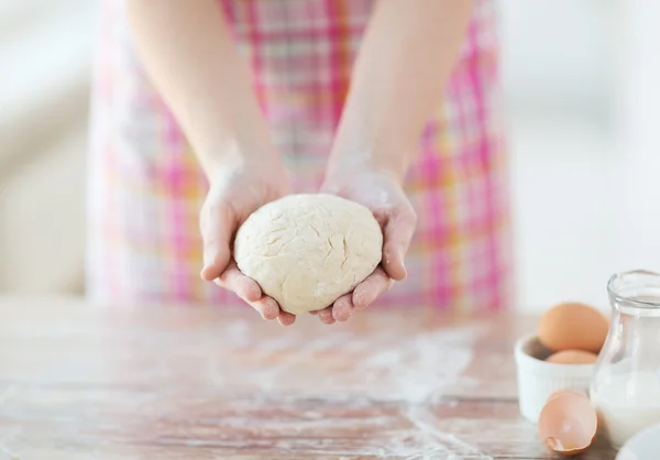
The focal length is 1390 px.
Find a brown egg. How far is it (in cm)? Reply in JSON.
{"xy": [573, 328], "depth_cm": 114.8}
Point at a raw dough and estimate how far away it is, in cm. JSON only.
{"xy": [308, 249], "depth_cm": 112.4}
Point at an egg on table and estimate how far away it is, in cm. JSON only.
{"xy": [568, 423], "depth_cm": 107.9}
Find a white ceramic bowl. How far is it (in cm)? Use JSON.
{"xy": [545, 376], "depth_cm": 113.5}
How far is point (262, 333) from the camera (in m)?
1.363
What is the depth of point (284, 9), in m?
1.396
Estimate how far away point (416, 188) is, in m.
1.435
